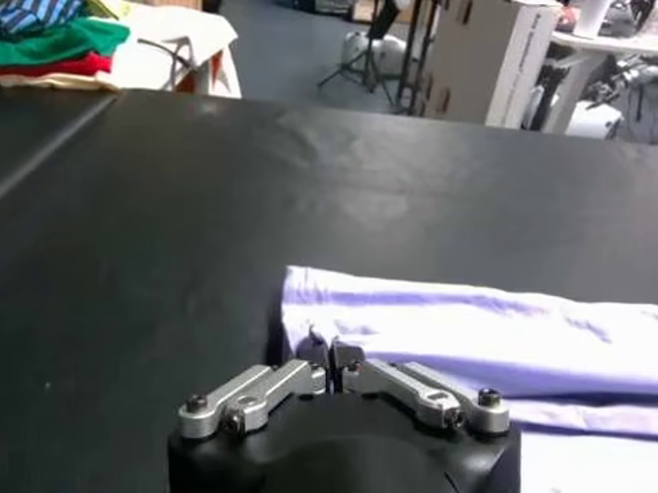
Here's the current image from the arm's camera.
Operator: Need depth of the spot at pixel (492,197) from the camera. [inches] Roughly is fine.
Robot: 18
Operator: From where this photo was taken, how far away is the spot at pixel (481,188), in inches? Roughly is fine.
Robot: 18
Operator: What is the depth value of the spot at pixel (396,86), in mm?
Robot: 3468
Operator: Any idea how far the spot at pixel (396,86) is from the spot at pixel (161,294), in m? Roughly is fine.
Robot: 3.49
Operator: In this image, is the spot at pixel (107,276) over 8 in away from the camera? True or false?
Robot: true
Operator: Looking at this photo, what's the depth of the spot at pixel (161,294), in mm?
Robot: 283
